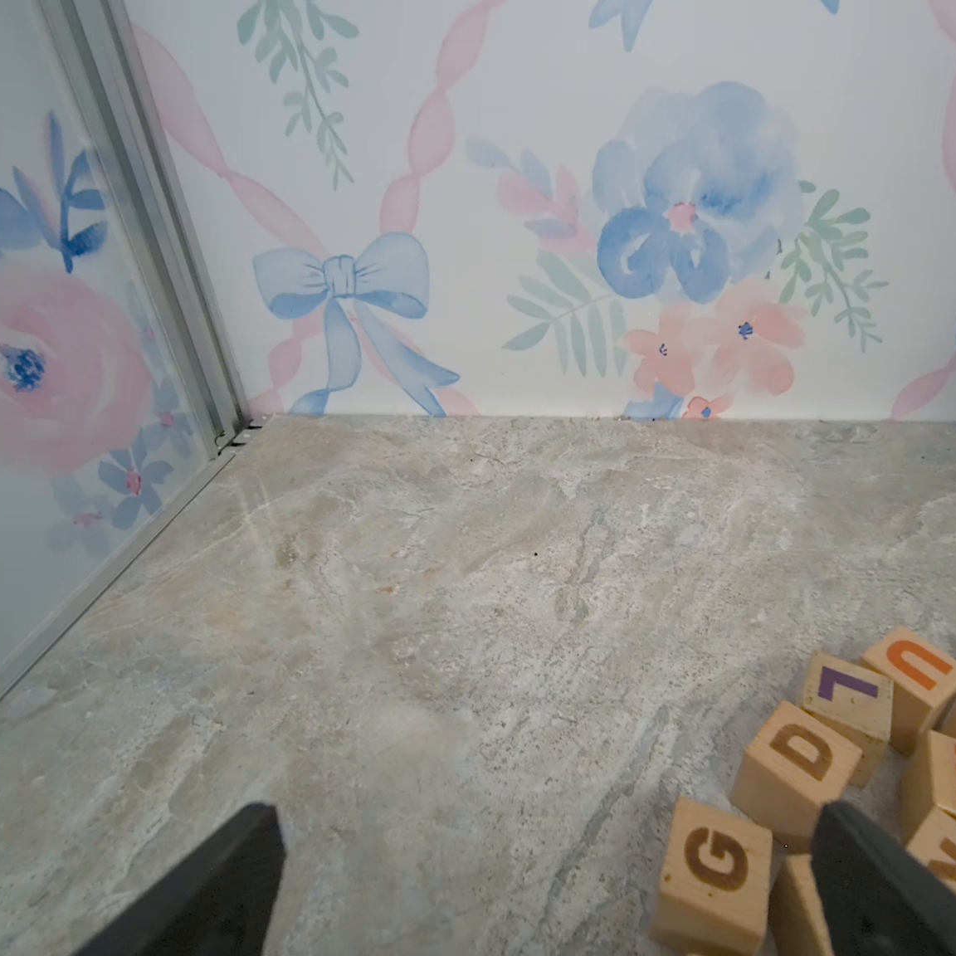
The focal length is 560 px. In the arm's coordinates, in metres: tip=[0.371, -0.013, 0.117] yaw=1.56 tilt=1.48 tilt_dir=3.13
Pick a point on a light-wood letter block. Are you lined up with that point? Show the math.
Light-wood letter block: at (929, 675)
Spot straight below the gripper: below the picture
Error right in the picture ≈ 0.147 m
Error up in the picture ≈ 0.098 m
Picture right, in the arm's axes = (cos(yaw), sin(yaw)) = (cos(1.56), sin(1.56)) = (0.011, 1.000)
Picture up, in the arm's axes = (-sin(yaw), cos(yaw)) = (-1.000, 0.011)
Move = error right × picture right + error up × picture up = 0.147 × (0.011, 1.000) + 0.098 × (-1.000, 0.011) = (-0.096, 0.148) m
Target = tip + move = (0.371, -0.013) + (-0.096, 0.148) = (0.275, 0.135) m
Length of the move = √((-0.096)² + 0.148²) = 0.176 m
Lined up (within 0.02 m)? 0.176 ≥ 0.02, so no
